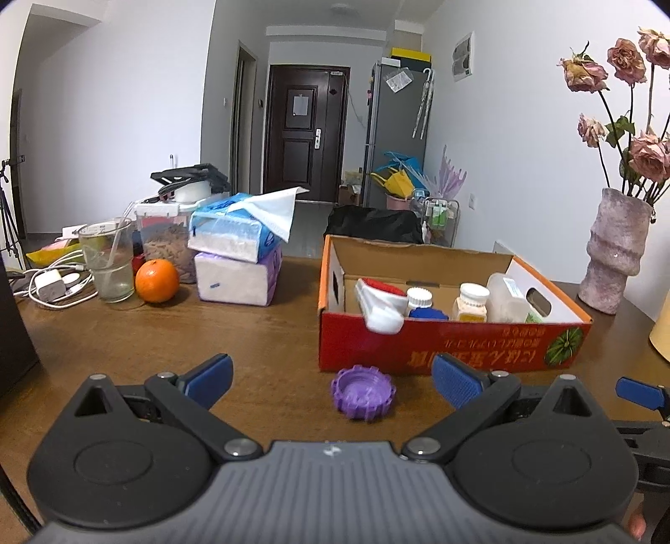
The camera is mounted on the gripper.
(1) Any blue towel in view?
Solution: no
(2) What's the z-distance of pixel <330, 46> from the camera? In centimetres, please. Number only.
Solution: 368
